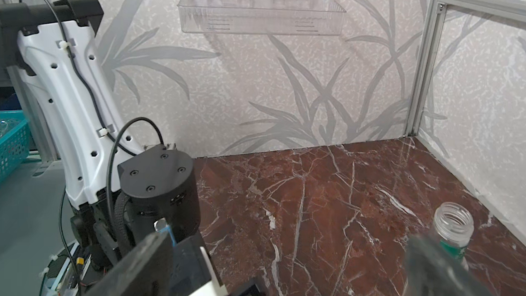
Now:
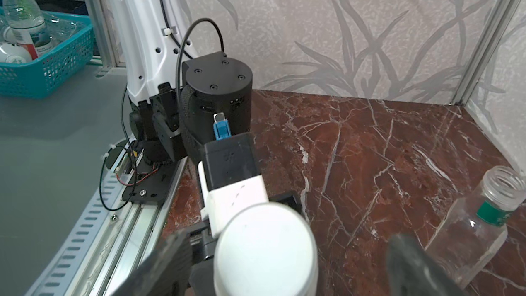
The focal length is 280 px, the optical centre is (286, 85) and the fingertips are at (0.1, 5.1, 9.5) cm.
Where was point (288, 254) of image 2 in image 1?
out of view
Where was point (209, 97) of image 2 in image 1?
[146, 201]
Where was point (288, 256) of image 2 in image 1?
out of view
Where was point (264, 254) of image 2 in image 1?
out of view
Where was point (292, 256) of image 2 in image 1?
out of view
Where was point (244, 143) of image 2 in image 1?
[189, 250]
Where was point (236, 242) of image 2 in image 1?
out of view
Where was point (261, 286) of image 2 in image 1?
out of view
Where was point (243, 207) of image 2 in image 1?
out of view
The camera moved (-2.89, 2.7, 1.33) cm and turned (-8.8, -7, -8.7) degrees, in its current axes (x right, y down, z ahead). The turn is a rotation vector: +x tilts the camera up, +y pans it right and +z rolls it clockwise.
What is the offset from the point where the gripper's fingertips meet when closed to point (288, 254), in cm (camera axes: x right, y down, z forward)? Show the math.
In image 1: out of view, so can't triangulate
Estimated depth ≈ 10.5 cm
Right of the camera ≈ 0.1 cm
Down from the camera ≈ 5.9 cm
Offset = (right, down, depth) - fingertips = (0.1, 5.9, 10.5) - (0.1, 5.1, 9.5) = (0.0, 0.8, 1.0) cm
Would closing now pinch that exact spot? maybe
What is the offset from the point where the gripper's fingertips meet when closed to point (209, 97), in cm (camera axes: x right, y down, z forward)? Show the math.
In image 1: (146, 201)
Lens distortion: small, but non-square pixels can throw off triangulation
Estimated depth ≈ 23.3 cm
Right of the camera = (x - centre x) * depth / focal length = (209 - 286) * 23.3 / 280 = -6.4 cm
Down from the camera = (y - centre y) * depth / focal length = (97 - 85) * 23.3 / 280 = 1.0 cm
Offset = (right, down, depth) - fingertips = (-6.4, 1.0, 23.3) - (0.1, 5.1, 9.5) = (-6.5, -4.1, 13.8) cm
Would closing now pinch that exact spot? no
